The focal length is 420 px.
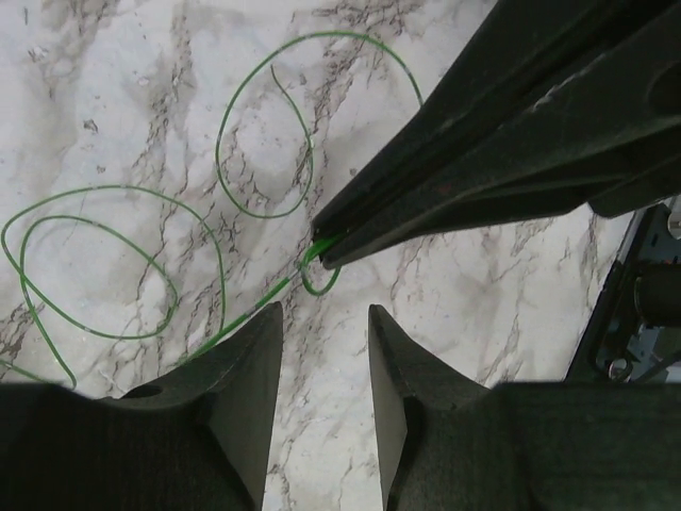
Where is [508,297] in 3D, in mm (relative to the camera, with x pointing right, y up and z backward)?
(142, -32, -359)

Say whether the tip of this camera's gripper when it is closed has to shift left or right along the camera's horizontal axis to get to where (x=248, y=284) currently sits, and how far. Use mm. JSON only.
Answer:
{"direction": "left", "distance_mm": 55}

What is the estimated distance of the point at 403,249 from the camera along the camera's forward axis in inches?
12.55

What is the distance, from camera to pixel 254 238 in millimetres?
274

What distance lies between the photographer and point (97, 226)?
0.24m

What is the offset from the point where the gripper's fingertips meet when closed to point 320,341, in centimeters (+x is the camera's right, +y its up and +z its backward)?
(-0.9, -3.7, -14.0)

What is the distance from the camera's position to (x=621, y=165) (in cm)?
10.2

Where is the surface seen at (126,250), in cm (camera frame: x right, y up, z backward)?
(-12.8, 0.6, -24.3)

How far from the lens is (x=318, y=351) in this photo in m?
0.29

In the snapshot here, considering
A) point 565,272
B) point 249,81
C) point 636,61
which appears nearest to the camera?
point 636,61

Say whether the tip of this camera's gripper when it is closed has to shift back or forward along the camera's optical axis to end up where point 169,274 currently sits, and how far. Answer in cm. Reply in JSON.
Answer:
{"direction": "forward", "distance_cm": 10.3}

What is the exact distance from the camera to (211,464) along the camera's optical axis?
6.9cm

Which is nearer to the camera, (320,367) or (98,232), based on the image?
(98,232)

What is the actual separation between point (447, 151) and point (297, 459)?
0.828ft

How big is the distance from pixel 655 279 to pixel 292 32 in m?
0.40

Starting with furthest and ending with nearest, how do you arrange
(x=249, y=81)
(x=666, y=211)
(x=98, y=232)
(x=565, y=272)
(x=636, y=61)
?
(x=666, y=211) > (x=565, y=272) > (x=249, y=81) > (x=98, y=232) > (x=636, y=61)

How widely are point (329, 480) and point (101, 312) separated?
185mm

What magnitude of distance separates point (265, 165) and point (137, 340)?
0.13m

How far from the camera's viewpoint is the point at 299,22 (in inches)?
11.52

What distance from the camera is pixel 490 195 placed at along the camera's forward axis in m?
0.10

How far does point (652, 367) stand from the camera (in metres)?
0.42

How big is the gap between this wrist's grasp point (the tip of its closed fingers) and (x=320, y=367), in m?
0.15

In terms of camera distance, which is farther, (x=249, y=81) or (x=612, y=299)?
(x=612, y=299)

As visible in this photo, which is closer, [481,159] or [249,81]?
[481,159]

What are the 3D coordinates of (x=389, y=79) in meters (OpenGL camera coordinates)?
(0.035, 0.140, -0.321)

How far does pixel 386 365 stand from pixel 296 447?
21.8 centimetres

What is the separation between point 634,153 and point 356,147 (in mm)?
224
